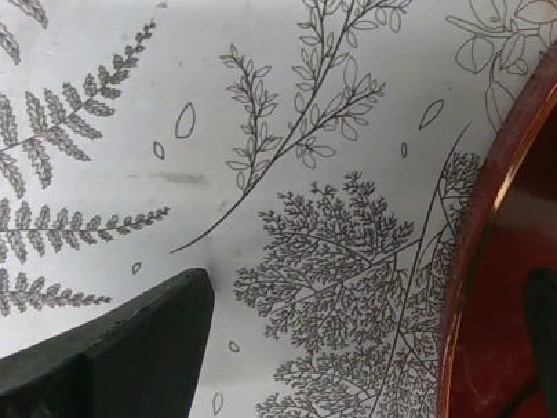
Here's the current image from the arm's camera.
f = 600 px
**Could you estimate how far the spot at pixel (8, 36) is from the camera, in centimeters?**
Roughly 13.2 centimetres from the viewpoint.

**Could you estimate how far the spot at pixel (345, 84) is from the camera, in centimeters?**
Roughly 14.2 centimetres from the viewpoint.

**Could you estimate how far the spot at pixel (62, 389) is from the camera, in centimeters?**
Roughly 8.4 centimetres from the viewpoint.

**Could you estimate how far the spot at pixel (232, 174) is from the camera, in centimeters?**
Roughly 14.8 centimetres from the viewpoint.

